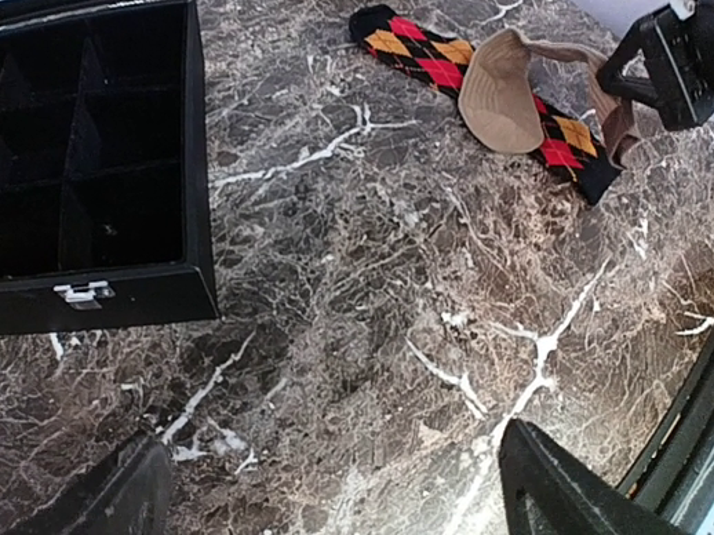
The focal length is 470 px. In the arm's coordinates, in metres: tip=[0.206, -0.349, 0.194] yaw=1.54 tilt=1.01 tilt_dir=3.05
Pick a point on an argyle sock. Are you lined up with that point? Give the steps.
Argyle sock: at (433, 58)
Where the gripper would land if it went straight down: (302, 473)
Gap right in the image: about 0.117 m
Gap up in the image: about 0.345 m
Image right, in the arm's axes = (cos(yaw), sin(yaw)) = (cos(1.54), sin(1.54)) = (0.031, 1.000)
Image up, in the arm's axes = (-sin(yaw), cos(yaw)) = (-1.000, 0.031)
Move = gap right * image right + gap up * image up = 0.117 * (0.031, 1.000) + 0.345 * (-1.000, 0.031) = (-0.341, 0.128) m
New position = tip + move = (0.206, -0.349) + (-0.341, 0.128) = (-0.135, -0.221) m
Distance to move = sqrt((-0.341)^2 + 0.128^2) = 0.364 m
Lined up (within 0.02 m)? 0.364 >= 0.02, so no
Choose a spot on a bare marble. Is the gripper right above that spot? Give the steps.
Bare marble: at (423, 293)
Where the gripper would land if it went straight down: (302, 473)
Gap right in the image: about 0.079 m
Gap up in the image: about 0.116 m
Image right, in the arm's axes = (cos(yaw), sin(yaw)) = (cos(1.54), sin(1.54)) = (0.031, 1.000)
Image up, in the arm's axes = (-sin(yaw), cos(yaw)) = (-1.000, 0.031)
Move = gap right * image right + gap up * image up = 0.079 * (0.031, 1.000) + 0.116 * (-1.000, 0.031) = (-0.114, 0.083) m
New position = tip + move = (0.206, -0.349) + (-0.114, 0.083) = (0.092, -0.266) m
Distance to move = sqrt((-0.114)^2 + 0.083^2) = 0.141 m
Lined up (within 0.02 m)? 0.141 >= 0.02, so no
